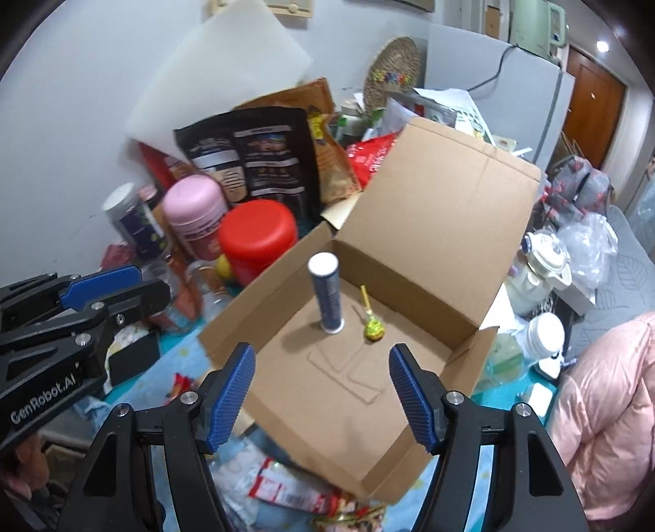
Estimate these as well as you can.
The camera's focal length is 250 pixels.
(1) Distance of the spot at (396, 338) relative to the spot at (232, 101)? I need it in inches.
Solution: 19.4
(2) Camera distance of the spot at (431, 88)? I need it in inches.
Solution: 24.8
(3) Please give distance of the spot at (334, 358) from the spot at (431, 88). I need it in inches.
Solution: 35.8
(4) how much farther is the spot at (334, 358) compared to the spot at (288, 108)
I need it in inches.
Solution: 3.8
(5) Checking: how far is the spot at (357, 318) from my camera right now? I need it in inches.
Solution: 14.7
